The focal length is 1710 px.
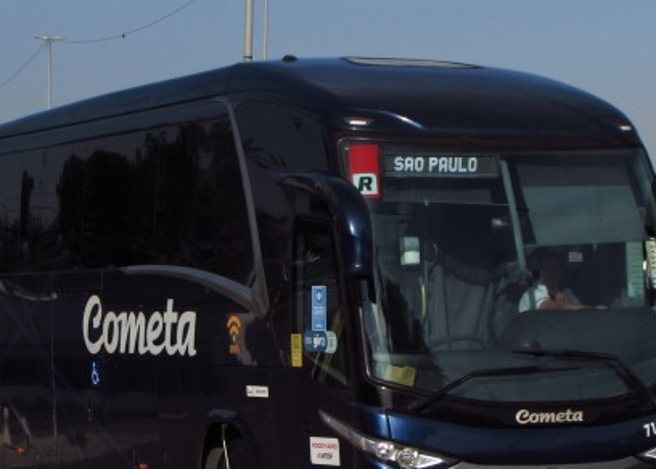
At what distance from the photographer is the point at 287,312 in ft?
36.1

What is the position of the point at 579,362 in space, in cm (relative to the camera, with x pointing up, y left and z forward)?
(-77, -152, 1034)

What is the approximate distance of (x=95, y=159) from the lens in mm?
13960

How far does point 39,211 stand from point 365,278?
18.6ft

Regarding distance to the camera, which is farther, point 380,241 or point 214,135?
point 214,135

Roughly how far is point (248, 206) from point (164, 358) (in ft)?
5.45

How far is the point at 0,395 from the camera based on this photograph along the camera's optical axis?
1560 centimetres

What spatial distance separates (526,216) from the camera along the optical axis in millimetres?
10636

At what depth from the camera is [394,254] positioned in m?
10.3

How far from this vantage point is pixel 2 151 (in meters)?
15.8

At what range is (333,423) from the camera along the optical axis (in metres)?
10.4

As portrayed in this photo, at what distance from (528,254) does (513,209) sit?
0.98ft

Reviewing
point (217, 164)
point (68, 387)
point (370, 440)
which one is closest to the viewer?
point (370, 440)

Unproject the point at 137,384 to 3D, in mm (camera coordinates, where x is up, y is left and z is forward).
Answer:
(-1151, 1458, 13052)

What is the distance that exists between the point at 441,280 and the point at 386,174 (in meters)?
0.74

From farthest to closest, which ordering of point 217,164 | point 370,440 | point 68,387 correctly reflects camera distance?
point 68,387 → point 217,164 → point 370,440

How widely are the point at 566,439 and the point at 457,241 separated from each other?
1357 millimetres

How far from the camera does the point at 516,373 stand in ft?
33.4

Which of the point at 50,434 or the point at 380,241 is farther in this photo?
the point at 50,434

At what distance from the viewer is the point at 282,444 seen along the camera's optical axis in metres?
11.0

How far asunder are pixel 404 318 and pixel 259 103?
2.15 metres

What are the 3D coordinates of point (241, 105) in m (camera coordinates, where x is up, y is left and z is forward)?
(0.89, 0.59, 11.78)

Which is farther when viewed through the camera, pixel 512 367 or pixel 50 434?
pixel 50 434
